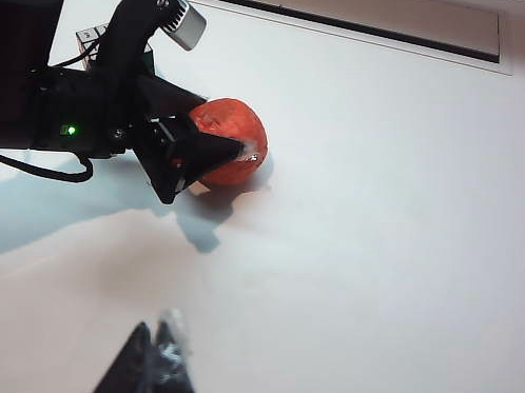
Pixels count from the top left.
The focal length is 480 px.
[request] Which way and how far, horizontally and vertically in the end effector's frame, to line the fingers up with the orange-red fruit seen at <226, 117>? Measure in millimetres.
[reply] right by 24 mm, then down by 100 mm
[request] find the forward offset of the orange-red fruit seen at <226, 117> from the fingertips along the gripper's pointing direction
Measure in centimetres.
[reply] approximately 27.6 cm
